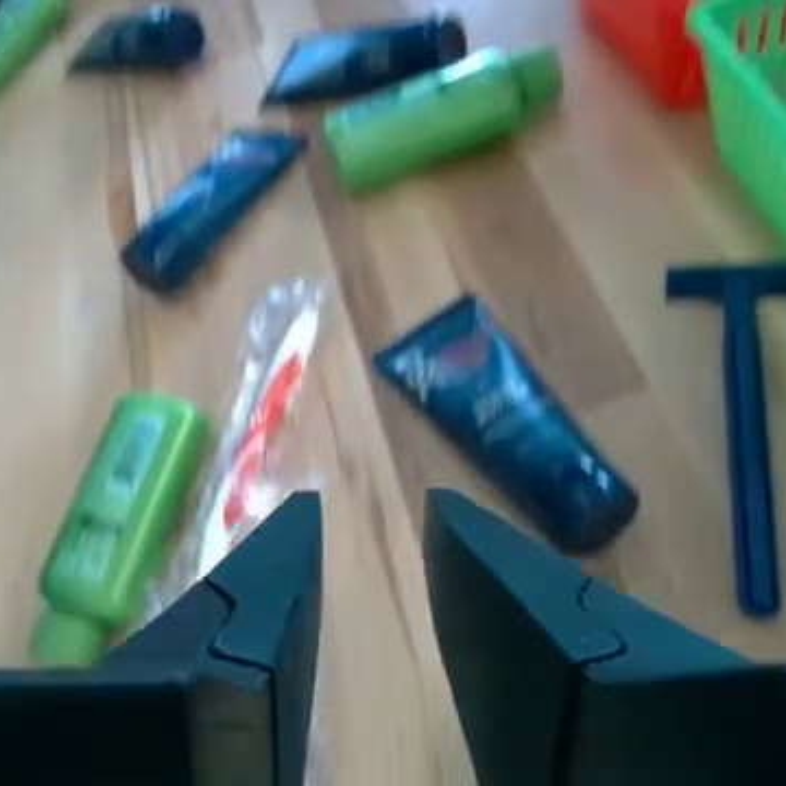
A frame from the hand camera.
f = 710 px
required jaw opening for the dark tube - 3.4 cm
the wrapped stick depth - 26.1 cm
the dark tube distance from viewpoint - 21.3 cm
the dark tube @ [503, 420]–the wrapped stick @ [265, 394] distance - 8.9 cm
